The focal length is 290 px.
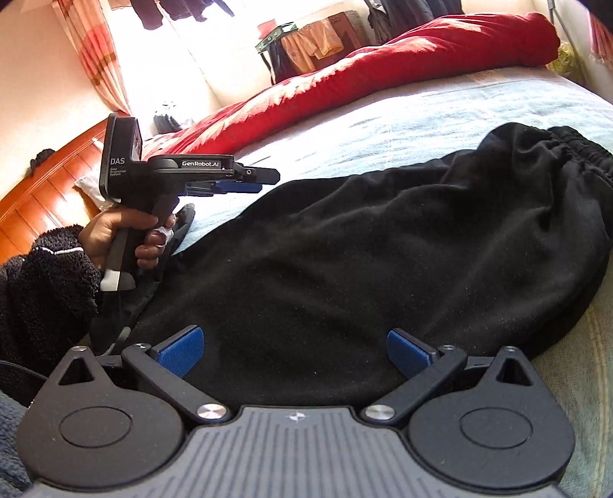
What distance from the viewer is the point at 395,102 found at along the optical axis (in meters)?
0.473

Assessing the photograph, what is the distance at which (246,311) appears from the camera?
22.2cm

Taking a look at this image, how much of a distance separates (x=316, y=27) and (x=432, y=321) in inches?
73.63

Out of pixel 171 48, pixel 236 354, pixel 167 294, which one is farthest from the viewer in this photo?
pixel 171 48

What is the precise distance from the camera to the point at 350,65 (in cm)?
57.2

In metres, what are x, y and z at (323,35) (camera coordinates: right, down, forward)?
(0.157, -1.383, 1.324)

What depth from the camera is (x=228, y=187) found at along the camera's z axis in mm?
275

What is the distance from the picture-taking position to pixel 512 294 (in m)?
0.126

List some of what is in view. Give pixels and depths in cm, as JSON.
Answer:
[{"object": "black fleece trousers", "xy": [376, 245], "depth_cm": 20.5}]

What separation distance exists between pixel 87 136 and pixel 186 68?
1390mm

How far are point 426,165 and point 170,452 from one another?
0.271m

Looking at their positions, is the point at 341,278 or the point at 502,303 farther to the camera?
the point at 341,278

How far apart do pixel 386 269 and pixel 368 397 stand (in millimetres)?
86

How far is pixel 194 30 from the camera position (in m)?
1.906

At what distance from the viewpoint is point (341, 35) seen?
4.374 ft

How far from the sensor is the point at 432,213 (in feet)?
0.630

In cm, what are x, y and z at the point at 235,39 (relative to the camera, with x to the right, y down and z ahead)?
(-55.6, -199.0, 191.8)

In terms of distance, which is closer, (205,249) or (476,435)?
(476,435)
